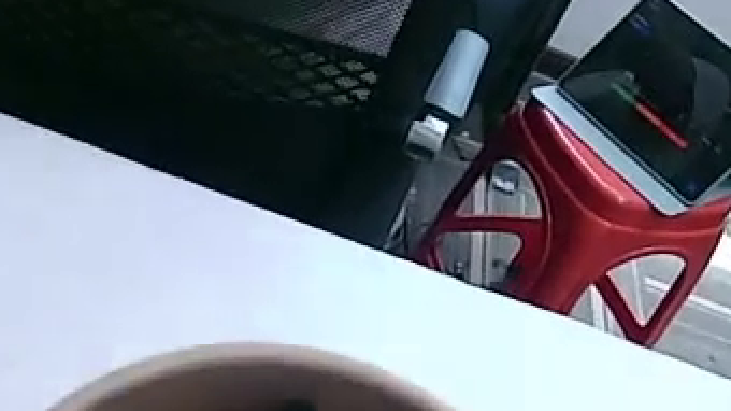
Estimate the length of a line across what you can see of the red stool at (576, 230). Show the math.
Physical size ≈ 29.6 cm
Edges: (467, 175), (691, 288)
Size in the image = sqrt((691 - 467)^2 + (288 - 175)^2) = 251 px
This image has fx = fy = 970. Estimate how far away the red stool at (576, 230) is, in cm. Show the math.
Depth = focal length * physical size / size in the image = 970 * 29.6 / 251 = 114.4 cm
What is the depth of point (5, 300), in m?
0.396
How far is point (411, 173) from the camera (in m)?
0.782
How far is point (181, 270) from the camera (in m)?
0.433
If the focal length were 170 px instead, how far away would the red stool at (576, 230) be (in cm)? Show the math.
Depth = focal length * physical size / size in the image = 170 * 29.6 / 251 = 20.0 cm
